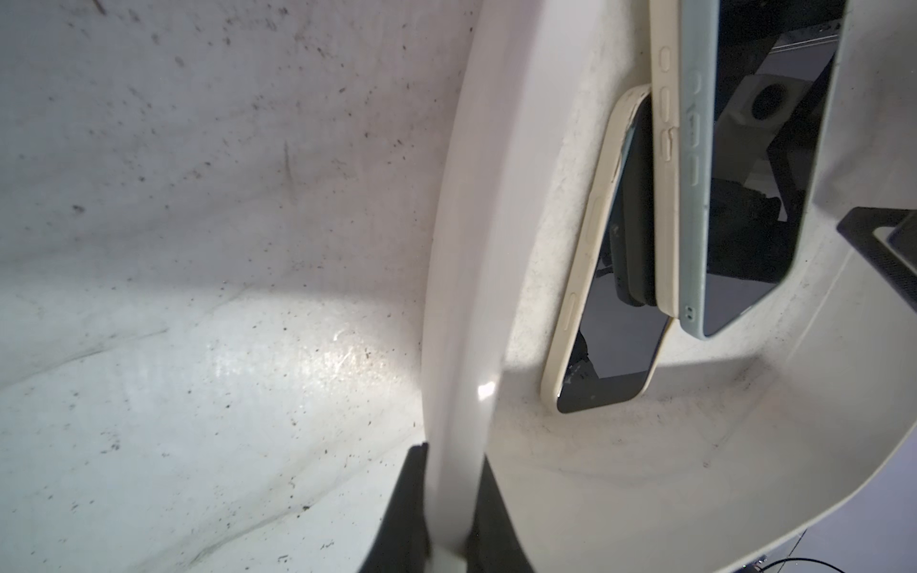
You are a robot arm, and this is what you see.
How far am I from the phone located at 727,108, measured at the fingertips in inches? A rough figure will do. 6
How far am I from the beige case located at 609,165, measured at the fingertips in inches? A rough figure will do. 5
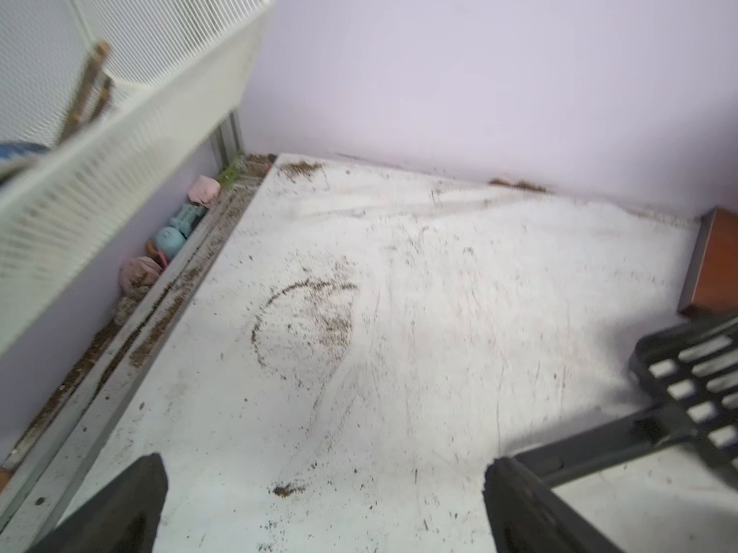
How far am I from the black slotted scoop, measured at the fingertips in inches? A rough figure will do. 13
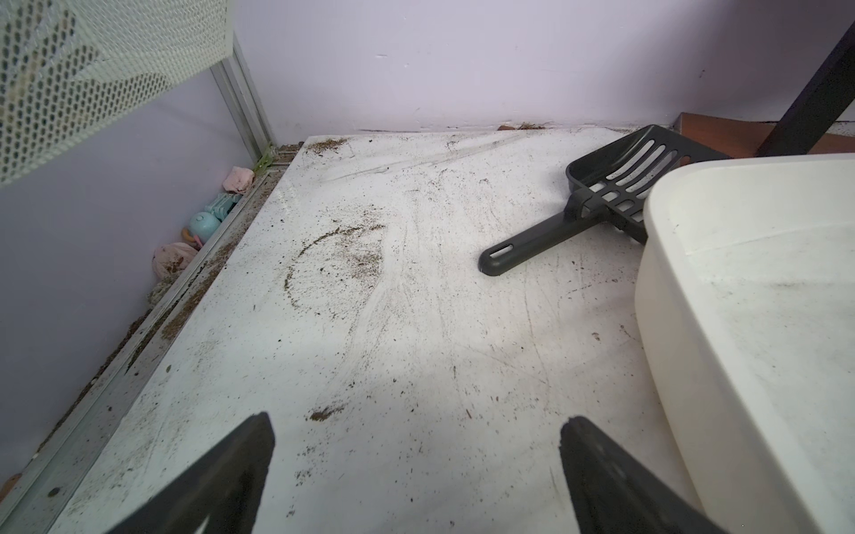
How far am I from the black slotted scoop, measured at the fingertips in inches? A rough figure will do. 13
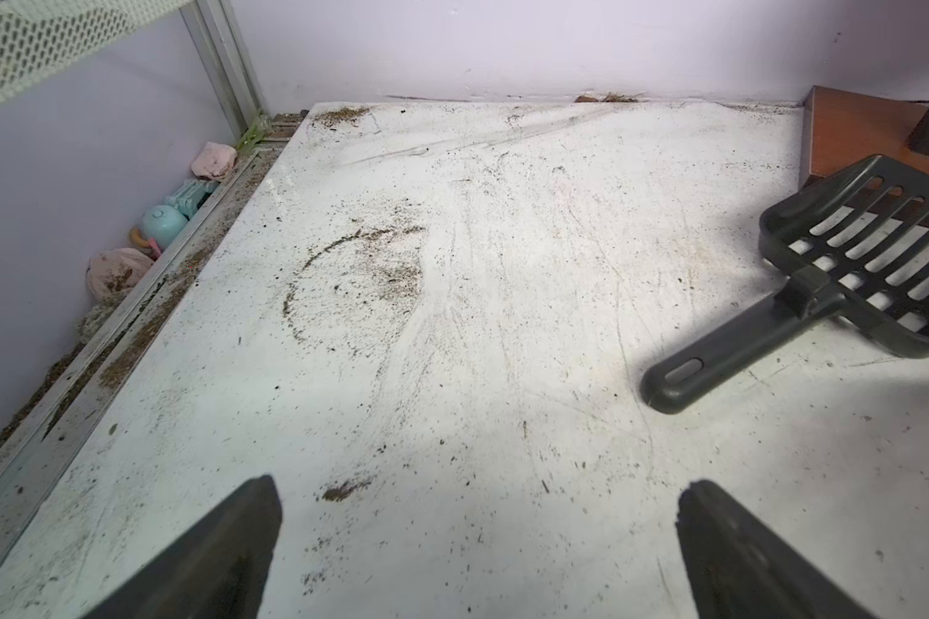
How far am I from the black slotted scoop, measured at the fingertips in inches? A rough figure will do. 11
